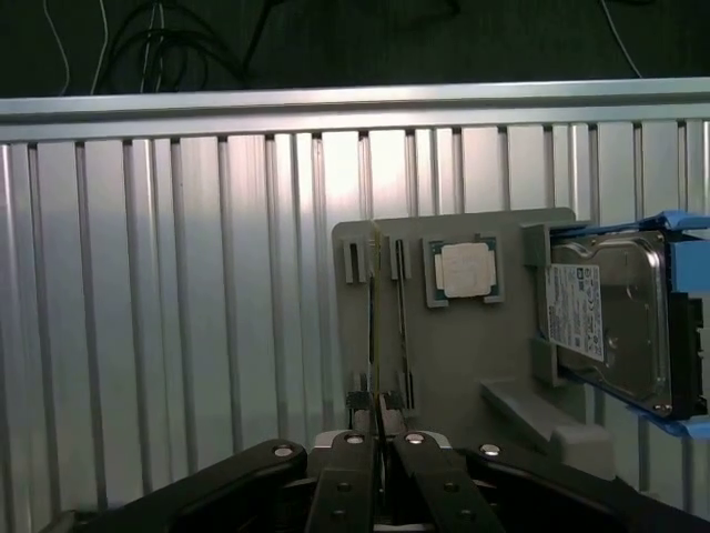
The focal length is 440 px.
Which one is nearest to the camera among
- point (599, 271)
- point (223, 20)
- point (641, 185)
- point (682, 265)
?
point (682, 265)

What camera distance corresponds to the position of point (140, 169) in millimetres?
367

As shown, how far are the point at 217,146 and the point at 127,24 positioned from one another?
1.131 m

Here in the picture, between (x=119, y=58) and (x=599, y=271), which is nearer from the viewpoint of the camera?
(x=599, y=271)

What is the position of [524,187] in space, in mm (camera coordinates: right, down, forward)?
(146, -73, 373)

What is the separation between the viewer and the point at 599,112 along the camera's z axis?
372mm

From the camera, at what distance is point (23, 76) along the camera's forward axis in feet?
4.045

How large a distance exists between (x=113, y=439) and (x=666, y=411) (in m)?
0.403

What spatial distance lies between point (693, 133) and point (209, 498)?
0.469m

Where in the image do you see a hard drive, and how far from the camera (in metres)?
(610, 322), 0.261 metres

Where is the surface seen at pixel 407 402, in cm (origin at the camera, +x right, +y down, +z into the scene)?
(4.3, 10.4, 35.0)

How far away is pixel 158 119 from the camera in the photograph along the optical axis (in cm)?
36.6

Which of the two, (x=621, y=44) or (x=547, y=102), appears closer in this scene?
(x=547, y=102)

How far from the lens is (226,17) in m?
1.185

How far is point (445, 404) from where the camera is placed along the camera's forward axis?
14.37 inches

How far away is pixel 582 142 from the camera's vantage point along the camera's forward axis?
373 mm

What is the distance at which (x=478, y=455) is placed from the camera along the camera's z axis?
0.100 m

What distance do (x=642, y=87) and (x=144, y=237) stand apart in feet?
1.460
